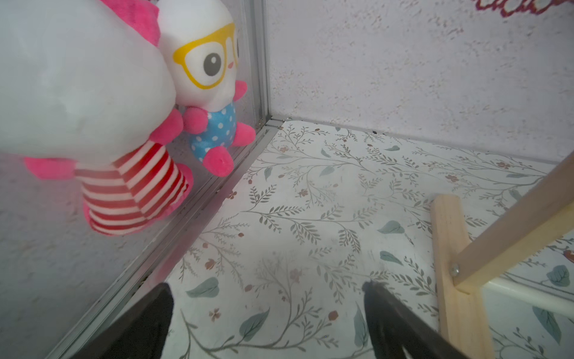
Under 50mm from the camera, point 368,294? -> No
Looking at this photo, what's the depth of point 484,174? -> 307mm
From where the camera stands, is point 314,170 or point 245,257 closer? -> Point 245,257
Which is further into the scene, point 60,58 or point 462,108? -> Point 462,108
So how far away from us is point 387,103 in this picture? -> 398mm
